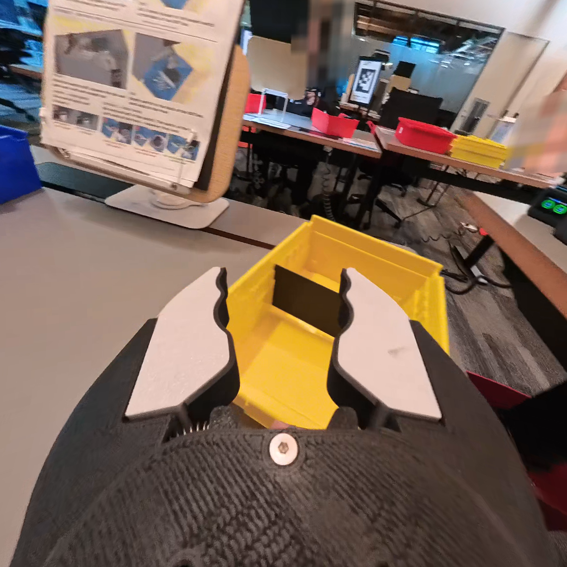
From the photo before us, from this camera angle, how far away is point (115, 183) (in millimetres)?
571

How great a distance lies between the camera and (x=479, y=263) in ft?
7.17

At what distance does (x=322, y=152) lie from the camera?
60.01 inches

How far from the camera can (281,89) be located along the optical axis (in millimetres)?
1378

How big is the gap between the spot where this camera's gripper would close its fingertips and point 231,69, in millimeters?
384

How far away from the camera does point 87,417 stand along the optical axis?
59 mm

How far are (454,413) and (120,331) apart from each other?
339mm

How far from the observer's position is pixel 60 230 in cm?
41.2

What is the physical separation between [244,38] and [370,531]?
2.08 meters

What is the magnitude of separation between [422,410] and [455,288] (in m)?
2.15

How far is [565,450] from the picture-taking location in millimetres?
297

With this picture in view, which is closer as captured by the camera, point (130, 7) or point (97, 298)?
point (97, 298)

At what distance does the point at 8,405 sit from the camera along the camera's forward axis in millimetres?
219

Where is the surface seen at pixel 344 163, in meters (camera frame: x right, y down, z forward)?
(0.393, -0.768, 1.525)

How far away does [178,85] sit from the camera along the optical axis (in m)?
0.37

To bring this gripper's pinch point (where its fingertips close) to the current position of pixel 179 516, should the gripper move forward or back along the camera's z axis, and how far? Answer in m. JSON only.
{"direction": "back", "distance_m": 0.103}

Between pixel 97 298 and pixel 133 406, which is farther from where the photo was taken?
pixel 97 298

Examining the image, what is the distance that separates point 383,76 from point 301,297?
6267mm

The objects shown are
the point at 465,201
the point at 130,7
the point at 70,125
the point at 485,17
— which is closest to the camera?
the point at 130,7

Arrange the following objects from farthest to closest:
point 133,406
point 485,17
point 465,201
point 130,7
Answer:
point 485,17 → point 465,201 → point 130,7 → point 133,406

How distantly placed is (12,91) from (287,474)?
586.2 cm

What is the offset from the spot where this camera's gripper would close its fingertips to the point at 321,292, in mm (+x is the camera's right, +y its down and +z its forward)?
(49, 20, 162)

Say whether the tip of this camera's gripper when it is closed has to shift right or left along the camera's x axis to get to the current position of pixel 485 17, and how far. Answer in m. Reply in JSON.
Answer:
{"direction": "right", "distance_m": 3.795}

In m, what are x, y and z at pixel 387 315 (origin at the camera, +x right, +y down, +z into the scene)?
(0.040, 0.012, 0.092)

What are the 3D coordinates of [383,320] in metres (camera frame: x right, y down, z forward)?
(0.038, 0.014, 0.089)

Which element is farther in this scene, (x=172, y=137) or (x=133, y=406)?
(x=172, y=137)

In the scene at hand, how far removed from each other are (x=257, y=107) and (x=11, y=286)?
180.3 cm
